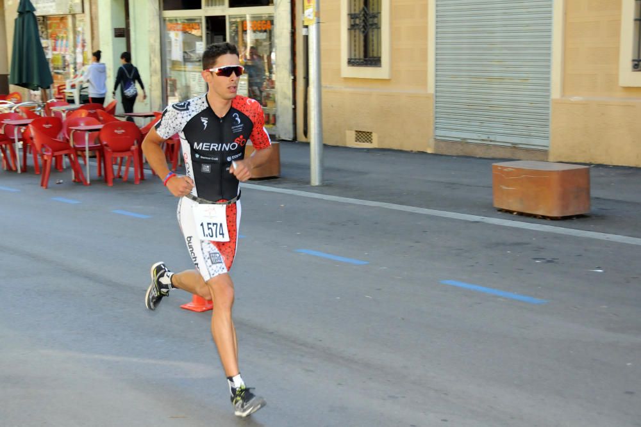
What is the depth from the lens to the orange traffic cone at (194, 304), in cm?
701.6
